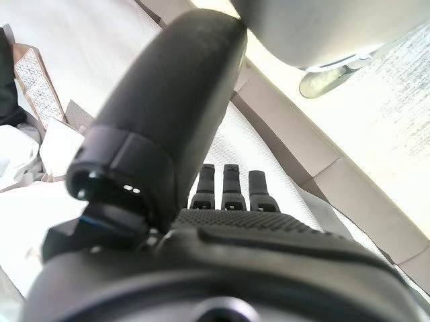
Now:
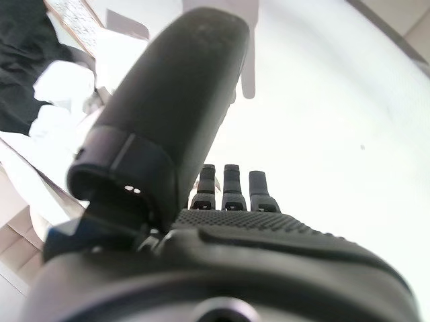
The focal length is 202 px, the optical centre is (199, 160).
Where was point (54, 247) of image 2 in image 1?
on the gripper
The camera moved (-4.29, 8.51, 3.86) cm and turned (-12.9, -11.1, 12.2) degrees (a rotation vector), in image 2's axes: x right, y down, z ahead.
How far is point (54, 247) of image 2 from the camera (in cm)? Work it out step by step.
In image 1: it moves with the camera, so can't triangulate
Depth ≈ 5.8 cm
